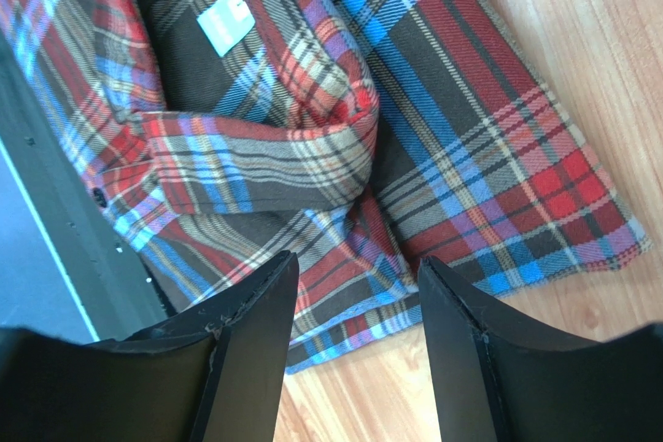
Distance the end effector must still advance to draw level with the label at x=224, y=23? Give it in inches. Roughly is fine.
3 in

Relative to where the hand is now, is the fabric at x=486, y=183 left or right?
right

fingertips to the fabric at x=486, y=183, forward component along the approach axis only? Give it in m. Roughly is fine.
0.02 m

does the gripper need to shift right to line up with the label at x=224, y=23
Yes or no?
no

